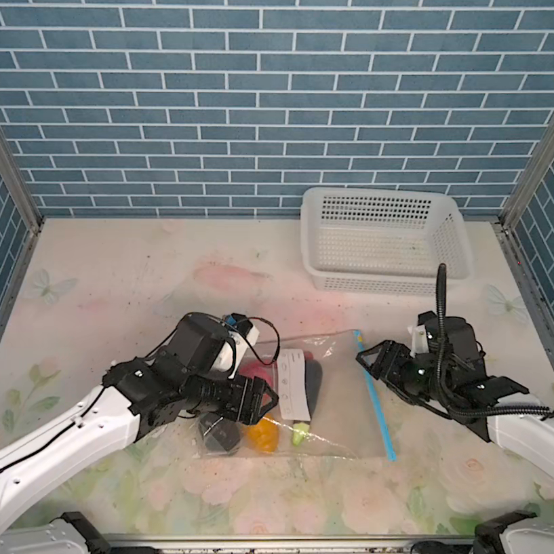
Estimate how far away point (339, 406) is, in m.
0.927
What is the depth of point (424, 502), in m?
0.825
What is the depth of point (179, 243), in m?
1.205
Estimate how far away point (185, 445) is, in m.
0.883
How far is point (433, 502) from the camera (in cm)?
82.7
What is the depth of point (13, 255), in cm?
119.4
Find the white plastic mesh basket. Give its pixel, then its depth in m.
(371, 241), 1.189 m
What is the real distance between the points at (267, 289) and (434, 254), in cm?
39.8
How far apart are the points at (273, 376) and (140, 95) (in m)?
0.613
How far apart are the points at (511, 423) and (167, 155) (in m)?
0.851
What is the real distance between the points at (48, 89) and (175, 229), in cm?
41.1
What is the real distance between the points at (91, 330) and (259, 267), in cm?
39.3
